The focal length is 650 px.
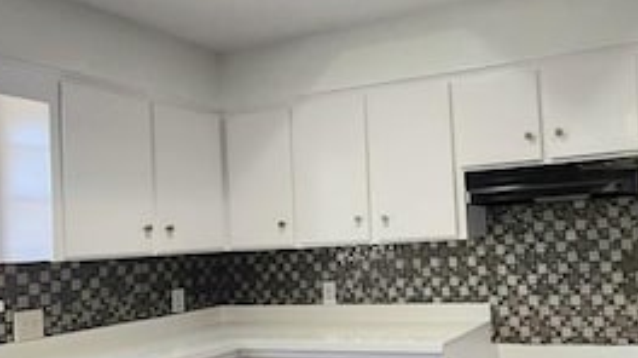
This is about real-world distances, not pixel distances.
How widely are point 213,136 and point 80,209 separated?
0.87 metres

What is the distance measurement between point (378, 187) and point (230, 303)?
1.29 m

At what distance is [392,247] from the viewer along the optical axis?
3255 mm

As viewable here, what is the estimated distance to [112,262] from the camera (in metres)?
3.26

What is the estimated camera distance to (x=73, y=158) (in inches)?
111

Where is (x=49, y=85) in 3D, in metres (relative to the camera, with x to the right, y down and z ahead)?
(-1.01, -0.35, 2.76)

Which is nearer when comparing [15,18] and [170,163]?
[15,18]

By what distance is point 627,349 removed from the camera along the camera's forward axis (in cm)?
262

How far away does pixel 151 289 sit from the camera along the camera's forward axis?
3440 mm

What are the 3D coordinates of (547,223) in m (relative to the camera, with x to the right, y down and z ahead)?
(1.06, 0.21, 2.85)

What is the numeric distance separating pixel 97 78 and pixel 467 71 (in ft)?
5.15

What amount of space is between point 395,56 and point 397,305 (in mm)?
1213

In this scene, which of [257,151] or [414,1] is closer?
[414,1]

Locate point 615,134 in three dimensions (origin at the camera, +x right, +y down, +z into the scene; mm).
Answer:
(1184, -179, 2438)

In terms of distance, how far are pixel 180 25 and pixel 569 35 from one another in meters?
1.74

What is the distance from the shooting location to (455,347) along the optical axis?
252cm

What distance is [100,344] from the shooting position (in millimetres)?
3097

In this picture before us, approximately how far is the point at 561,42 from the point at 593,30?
0.13 metres

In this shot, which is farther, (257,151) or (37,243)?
(257,151)

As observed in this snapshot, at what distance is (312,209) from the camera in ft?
10.5

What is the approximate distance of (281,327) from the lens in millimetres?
3463
